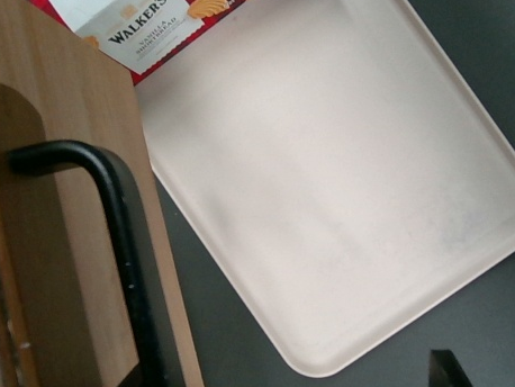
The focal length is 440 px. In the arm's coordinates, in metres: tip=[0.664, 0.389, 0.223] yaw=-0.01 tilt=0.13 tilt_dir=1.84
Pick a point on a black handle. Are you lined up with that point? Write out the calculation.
Black handle: pixel (128, 264)
Where the gripper would land: (324, 266)
Error right in the image ≈ -0.042 m
Error up in the image ≈ 0.039 m
Image right, in the arm's axes = (cos(yaw), sin(yaw)) = (cos(-0.01), sin(-0.01)) = (1.000, -0.010)
Image up, in the arm's axes = (-sin(yaw), cos(yaw)) = (0.010, 1.000)
Move = error right * image right + error up * image up = -0.042 * (1.000, -0.010) + 0.039 * (0.010, 1.000) = (-0.042, 0.039) m
Target = tip + move = (0.664, 0.389) + (-0.042, 0.039) = (0.622, 0.428) m
Distance to move = sqrt((-0.042)^2 + 0.039^2) = 0.057 m
Lined up (within 0.02 m)? 0.057 >= 0.02, so no
